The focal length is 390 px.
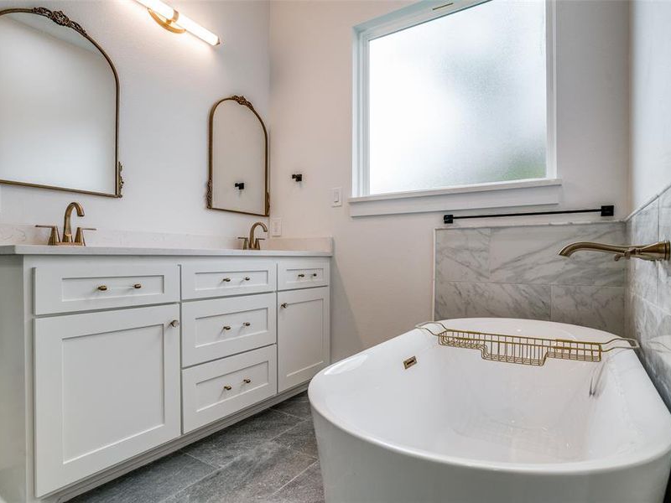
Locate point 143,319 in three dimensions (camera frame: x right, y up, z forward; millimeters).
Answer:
(-684, -244, 1380)

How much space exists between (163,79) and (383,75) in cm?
125

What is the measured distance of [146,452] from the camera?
142 cm

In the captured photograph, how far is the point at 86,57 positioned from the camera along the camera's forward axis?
169cm

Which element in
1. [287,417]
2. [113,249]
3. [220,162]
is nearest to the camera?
[113,249]

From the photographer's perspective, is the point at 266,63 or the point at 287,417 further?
the point at 266,63

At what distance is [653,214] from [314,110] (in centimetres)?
192

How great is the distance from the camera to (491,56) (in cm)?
201

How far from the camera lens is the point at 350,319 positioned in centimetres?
236

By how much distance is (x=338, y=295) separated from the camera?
239cm

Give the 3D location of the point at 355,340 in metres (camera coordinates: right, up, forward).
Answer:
(0.12, -0.54, 2.34)

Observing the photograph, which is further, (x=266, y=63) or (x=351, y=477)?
(x=266, y=63)

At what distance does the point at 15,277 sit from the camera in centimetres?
113

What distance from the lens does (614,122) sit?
1660 millimetres

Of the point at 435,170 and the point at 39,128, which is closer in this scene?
the point at 39,128

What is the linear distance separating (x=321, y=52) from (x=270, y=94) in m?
0.45

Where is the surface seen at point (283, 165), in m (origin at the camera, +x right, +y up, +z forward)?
(-0.35, 0.58, 2.61)

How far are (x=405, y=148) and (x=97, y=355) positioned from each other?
183 cm

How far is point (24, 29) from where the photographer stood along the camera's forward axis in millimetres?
1506

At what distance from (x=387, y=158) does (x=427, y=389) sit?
1.44 metres

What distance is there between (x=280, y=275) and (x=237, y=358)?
46 cm

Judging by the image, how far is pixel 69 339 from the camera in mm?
1186

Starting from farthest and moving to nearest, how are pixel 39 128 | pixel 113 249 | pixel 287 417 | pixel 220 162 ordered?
pixel 220 162, pixel 287 417, pixel 39 128, pixel 113 249
